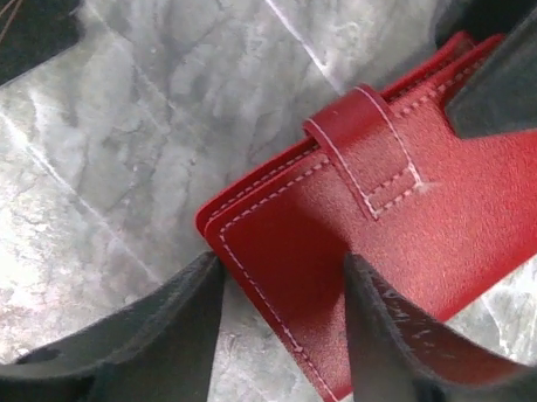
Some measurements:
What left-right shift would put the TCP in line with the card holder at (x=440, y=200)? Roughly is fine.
right 5 centimeters
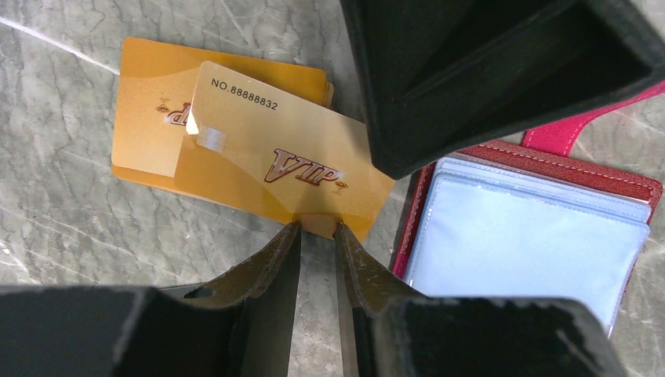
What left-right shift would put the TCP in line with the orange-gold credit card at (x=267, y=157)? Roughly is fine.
left 2 centimeters
